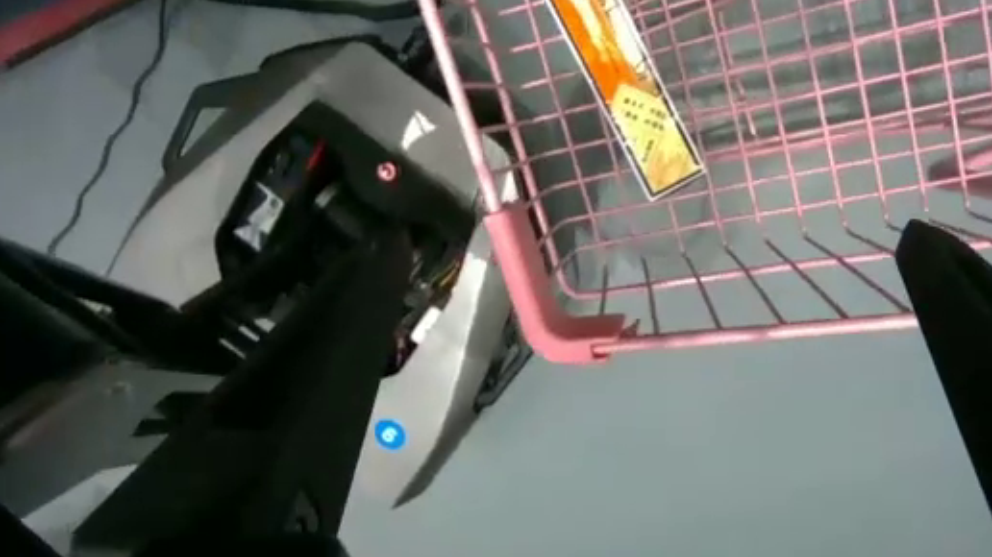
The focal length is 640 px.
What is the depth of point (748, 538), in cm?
121.6
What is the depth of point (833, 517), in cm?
116.0
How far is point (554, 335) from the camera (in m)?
0.303
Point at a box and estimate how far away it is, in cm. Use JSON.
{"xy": [610, 60], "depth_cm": 36.9}
